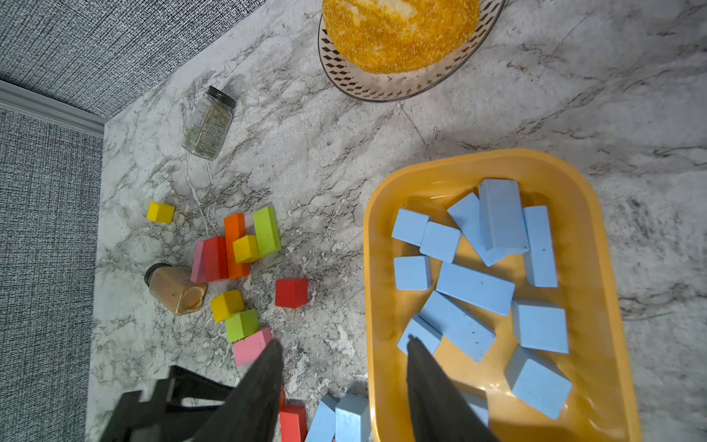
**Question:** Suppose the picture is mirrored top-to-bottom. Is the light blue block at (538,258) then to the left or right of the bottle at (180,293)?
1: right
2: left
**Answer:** 1

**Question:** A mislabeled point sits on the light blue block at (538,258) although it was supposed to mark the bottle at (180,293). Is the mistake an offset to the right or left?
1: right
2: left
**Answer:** 1

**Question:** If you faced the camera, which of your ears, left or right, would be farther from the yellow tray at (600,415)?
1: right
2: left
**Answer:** 1

